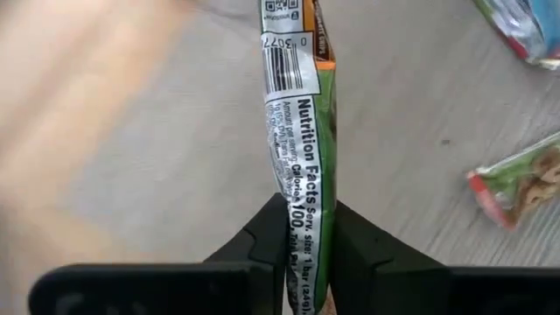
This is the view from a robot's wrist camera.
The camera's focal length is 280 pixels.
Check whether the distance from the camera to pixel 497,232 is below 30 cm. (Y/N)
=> Y
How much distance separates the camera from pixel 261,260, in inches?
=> 2.4 in, roughly.
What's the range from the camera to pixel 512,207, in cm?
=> Depth: 17.3 cm.
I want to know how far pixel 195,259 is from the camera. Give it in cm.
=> About 18.0 cm.
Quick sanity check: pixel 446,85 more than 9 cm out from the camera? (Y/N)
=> Y
